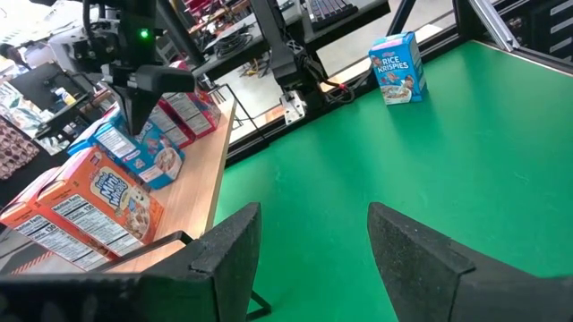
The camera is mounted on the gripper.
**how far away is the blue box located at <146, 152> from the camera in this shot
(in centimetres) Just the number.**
42.4

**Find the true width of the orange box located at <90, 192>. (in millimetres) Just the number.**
80

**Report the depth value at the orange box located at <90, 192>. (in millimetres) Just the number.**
308

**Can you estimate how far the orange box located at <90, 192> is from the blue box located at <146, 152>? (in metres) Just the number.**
0.125

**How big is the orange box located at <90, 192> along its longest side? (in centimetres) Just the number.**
12.7

